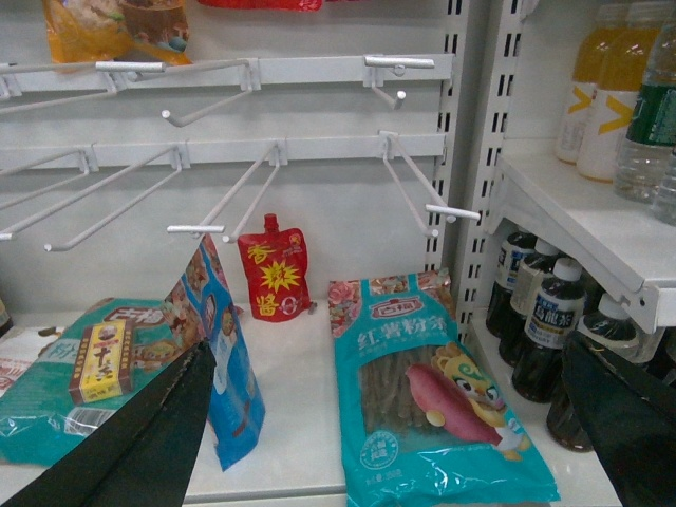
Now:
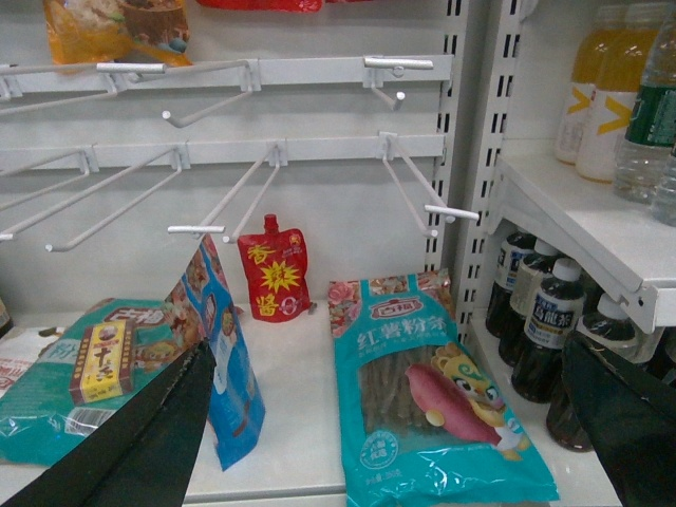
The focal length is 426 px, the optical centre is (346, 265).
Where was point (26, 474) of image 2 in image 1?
[26, 475]
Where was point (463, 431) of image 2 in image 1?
[463, 431]
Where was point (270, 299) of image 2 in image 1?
[270, 299]
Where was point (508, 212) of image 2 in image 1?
[509, 212]
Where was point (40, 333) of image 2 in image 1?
[40, 332]
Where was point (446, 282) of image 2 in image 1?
[446, 282]
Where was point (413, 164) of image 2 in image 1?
[414, 163]
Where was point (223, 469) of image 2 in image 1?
[223, 469]
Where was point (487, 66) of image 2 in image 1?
[488, 65]
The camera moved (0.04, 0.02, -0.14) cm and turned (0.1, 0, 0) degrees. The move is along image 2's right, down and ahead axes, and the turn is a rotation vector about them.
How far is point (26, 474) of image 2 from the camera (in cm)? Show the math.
Match in image 1: (26, 475)
Lens distortion: small
Corrected for the turn = (26, 475) rotated by (-0.1, 0, 0) degrees = (26, 476)
Shift in y = 476 - 474 = 2 px, too small to triangulate
Depth ≈ 45.1 cm
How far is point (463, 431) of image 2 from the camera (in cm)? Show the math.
Match in image 1: (463, 431)
Lens distortion: small
Corrected for the turn = (463, 431) rotated by (-0.1, 0, 0) degrees = (463, 432)
Shift in y = 432 - 431 = 1 px, too small to triangulate
Depth ≈ 43.8 cm
